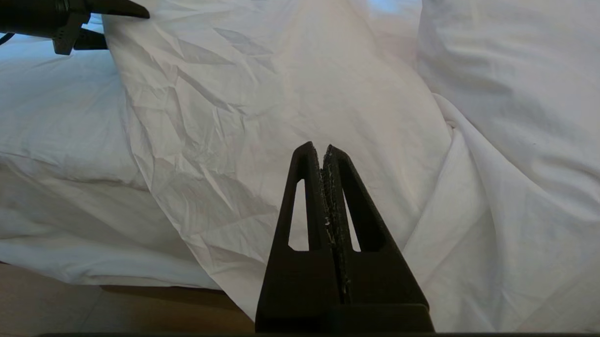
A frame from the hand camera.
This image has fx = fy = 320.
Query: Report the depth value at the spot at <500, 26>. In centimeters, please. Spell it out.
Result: twenty-eight centimetres
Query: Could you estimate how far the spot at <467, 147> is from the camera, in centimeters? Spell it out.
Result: twenty-seven centimetres
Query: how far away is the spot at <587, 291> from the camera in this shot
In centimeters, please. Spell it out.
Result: twenty-two centimetres
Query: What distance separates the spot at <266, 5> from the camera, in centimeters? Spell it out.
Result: thirty-seven centimetres
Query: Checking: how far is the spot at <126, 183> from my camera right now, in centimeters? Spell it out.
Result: forty centimetres
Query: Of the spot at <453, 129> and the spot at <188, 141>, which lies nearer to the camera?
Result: the spot at <453, 129>
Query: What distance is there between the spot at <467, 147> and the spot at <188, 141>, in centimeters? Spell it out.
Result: twenty-seven centimetres
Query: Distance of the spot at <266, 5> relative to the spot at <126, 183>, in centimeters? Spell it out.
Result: twenty-eight centimetres
